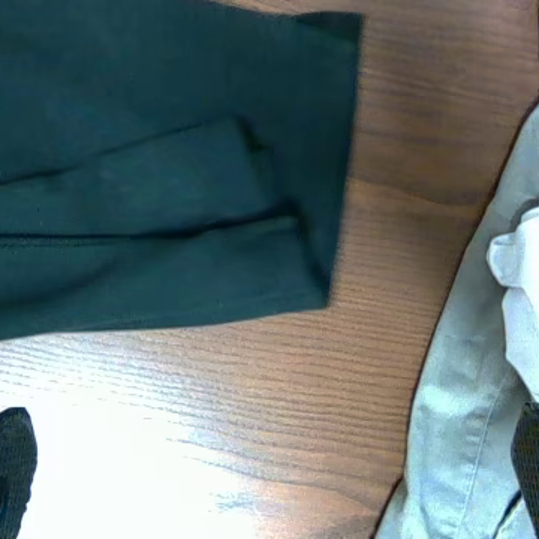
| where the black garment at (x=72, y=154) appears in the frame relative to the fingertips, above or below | Above. |
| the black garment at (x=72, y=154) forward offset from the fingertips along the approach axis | 20 cm. |
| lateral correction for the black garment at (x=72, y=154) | Left. |
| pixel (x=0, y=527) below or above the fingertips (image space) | Below. |
